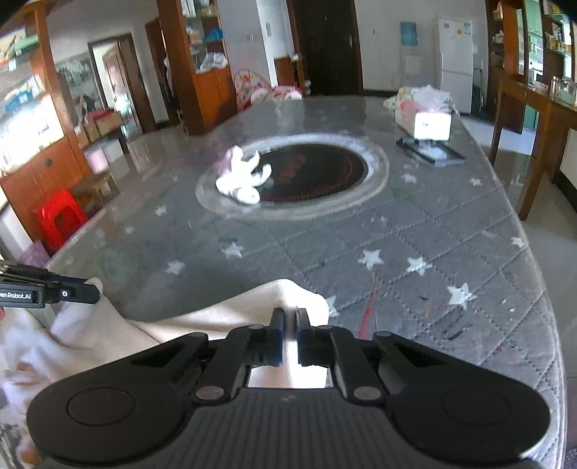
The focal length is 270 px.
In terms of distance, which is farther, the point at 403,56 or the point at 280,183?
the point at 403,56

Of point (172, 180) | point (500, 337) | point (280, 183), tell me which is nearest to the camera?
point (500, 337)

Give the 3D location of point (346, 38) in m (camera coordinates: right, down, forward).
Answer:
(0.908, -3.261, 3.115)

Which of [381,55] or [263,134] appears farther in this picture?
[381,55]

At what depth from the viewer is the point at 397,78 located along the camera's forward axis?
126.44 inches

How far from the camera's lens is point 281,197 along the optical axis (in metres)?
0.35

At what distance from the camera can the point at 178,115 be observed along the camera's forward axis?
345.7cm

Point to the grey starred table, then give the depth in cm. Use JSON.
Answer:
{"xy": [415, 231], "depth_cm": 26.5}

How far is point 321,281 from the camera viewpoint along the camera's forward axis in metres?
0.23

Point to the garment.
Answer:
(216, 314)

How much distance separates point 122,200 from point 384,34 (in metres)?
4.26

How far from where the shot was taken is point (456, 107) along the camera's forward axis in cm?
277.5

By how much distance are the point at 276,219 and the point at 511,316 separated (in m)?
0.27

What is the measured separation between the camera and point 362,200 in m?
0.32

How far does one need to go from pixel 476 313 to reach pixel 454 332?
0.03m

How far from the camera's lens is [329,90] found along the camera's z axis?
3.83 m

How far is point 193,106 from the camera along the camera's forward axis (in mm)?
2853

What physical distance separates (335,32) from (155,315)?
4.57 metres

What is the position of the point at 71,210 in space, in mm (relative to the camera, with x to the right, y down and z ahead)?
(-1447, -257, 1344)
